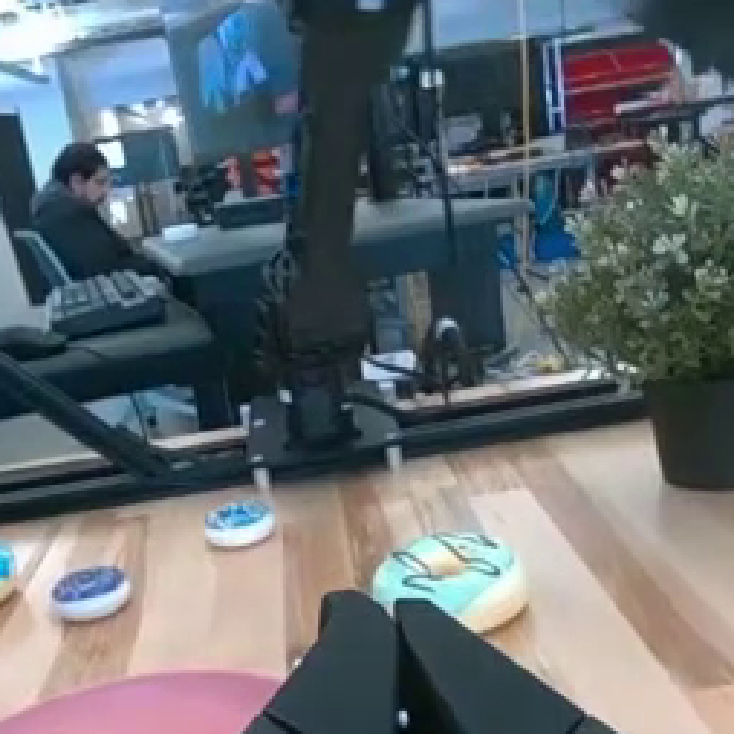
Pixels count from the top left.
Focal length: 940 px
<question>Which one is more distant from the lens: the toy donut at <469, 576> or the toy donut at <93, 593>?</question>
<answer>the toy donut at <93, 593></answer>
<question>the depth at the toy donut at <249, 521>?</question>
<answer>roughly 67.0 cm</answer>
